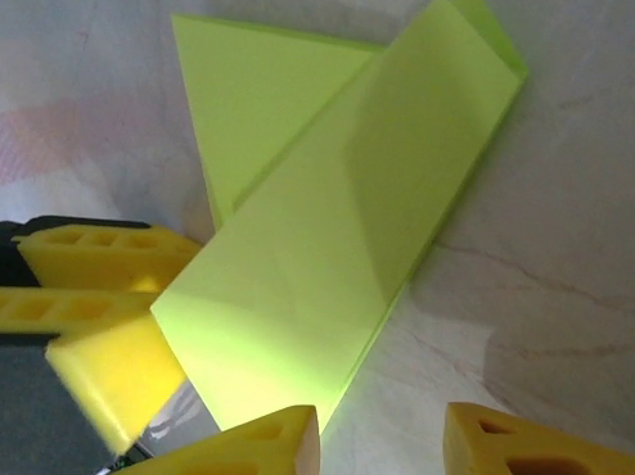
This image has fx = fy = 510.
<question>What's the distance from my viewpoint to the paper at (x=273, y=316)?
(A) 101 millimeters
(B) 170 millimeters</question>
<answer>A</answer>
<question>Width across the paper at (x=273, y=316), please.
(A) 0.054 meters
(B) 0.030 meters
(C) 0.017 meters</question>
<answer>B</answer>
